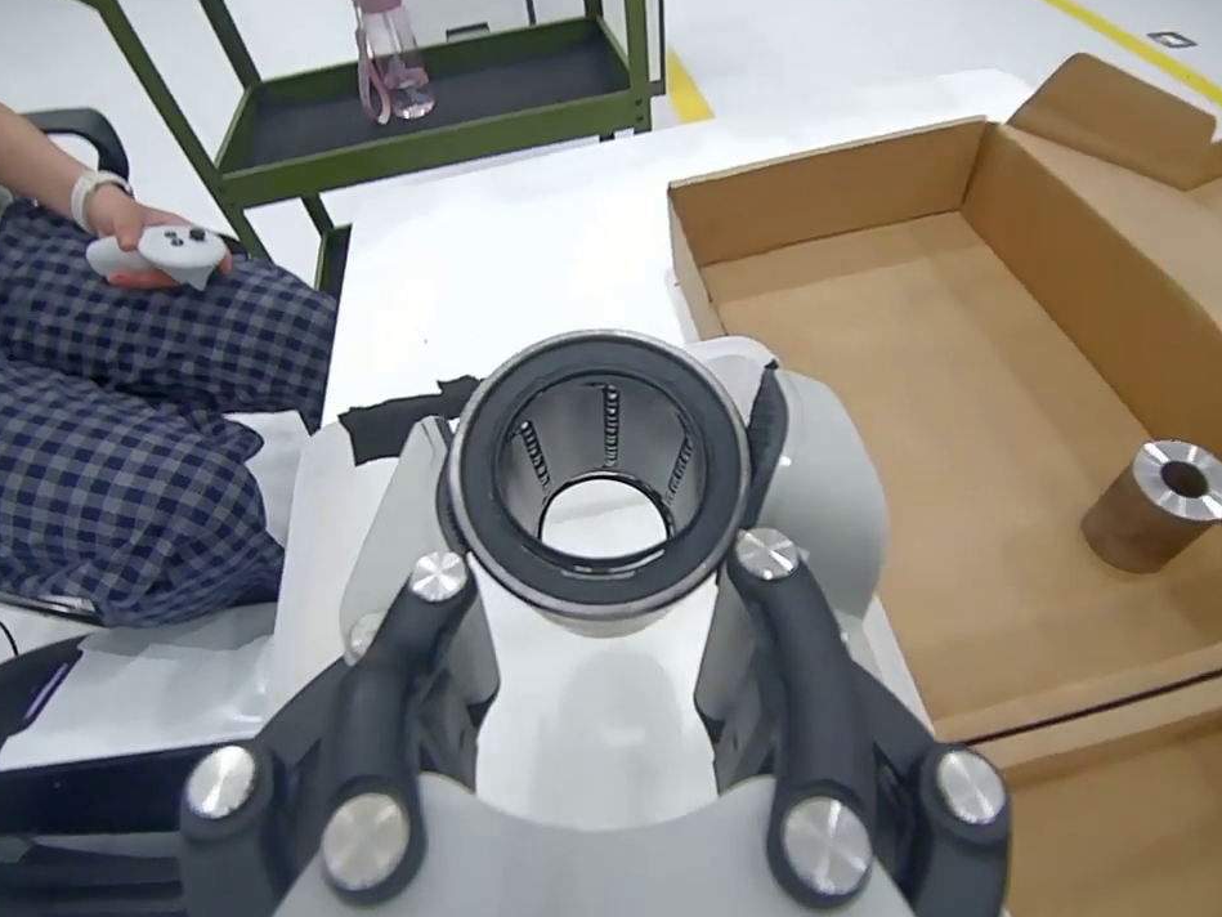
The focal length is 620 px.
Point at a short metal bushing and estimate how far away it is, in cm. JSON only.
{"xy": [1162, 504], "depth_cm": 22.7}
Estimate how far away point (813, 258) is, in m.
0.410
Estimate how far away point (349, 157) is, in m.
0.884
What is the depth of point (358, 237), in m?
0.515
